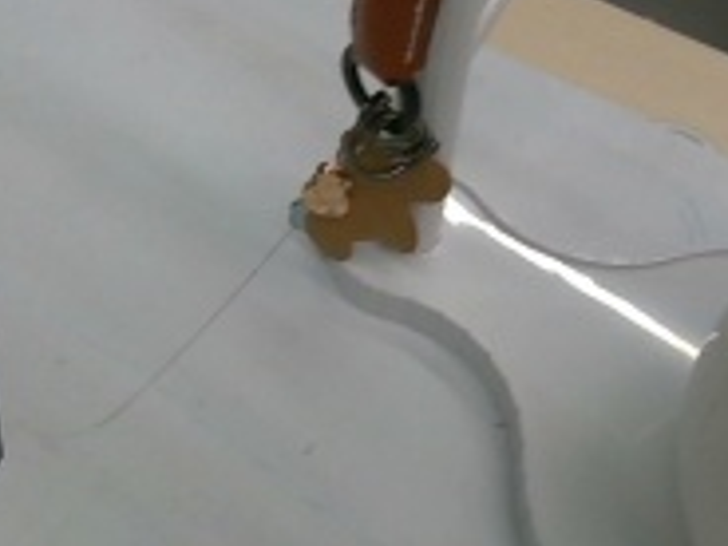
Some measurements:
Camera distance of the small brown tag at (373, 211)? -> Approximately 26.8 cm
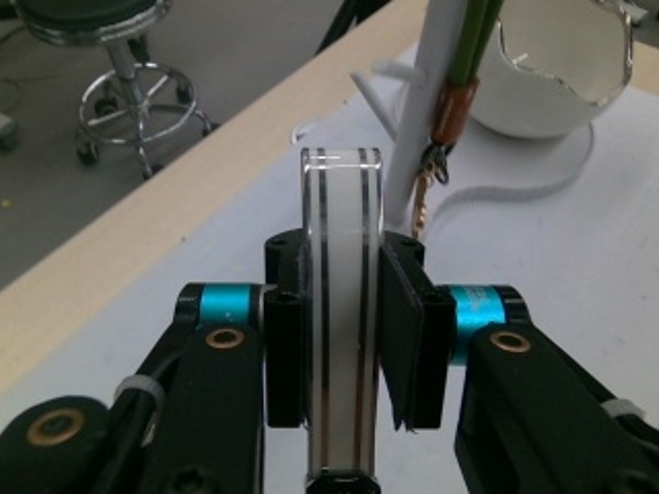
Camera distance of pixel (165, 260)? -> Approximately 32.0 cm
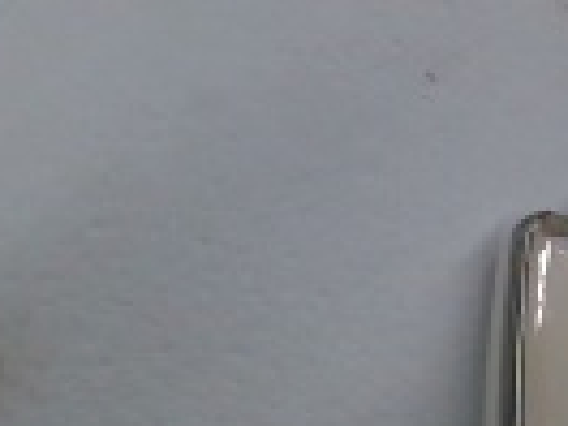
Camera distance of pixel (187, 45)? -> Approximately 19.6 cm
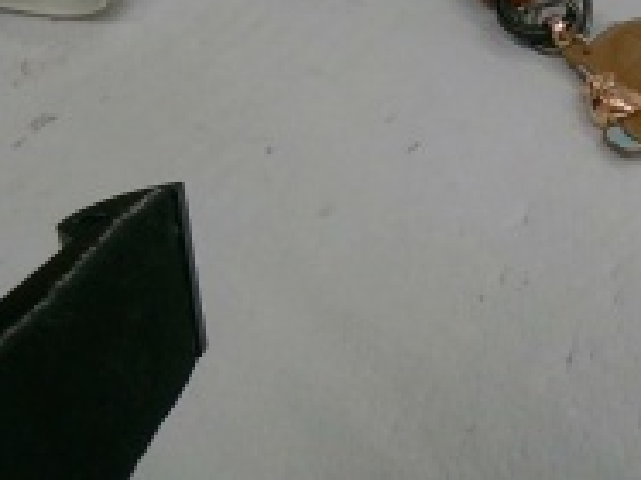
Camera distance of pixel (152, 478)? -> Approximately 18.1 cm
